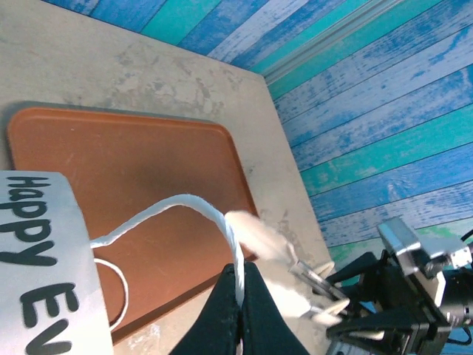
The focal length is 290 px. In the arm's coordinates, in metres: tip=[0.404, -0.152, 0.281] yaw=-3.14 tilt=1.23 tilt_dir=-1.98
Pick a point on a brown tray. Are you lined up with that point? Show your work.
Brown tray: pixel (123, 163)
Going straight down, the gripper lands at: (8, 330)
Error right in the image: about 0.056 m
Error up in the image: about 0.204 m
Image right, in the arm's axes = (cos(yaw), sin(yaw)) = (cos(-3.14), sin(-3.14)) = (-1.000, -0.002)
Image up, in the arm's axes = (-sin(yaw), cos(yaw)) = (0.002, -1.000)
Move = error right * image right + error up * image up = 0.056 * (-1.000, -0.002) + 0.204 * (0.002, -1.000) = (-0.056, -0.204) m
New position = tip + move = (0.404, -0.152) + (-0.056, -0.204) = (0.348, -0.356) m
Length of the move = sqrt((-0.056)^2 + (-0.204)^2) = 0.212 m
Lined up (within 0.02 m)? 0.212 >= 0.02, so no
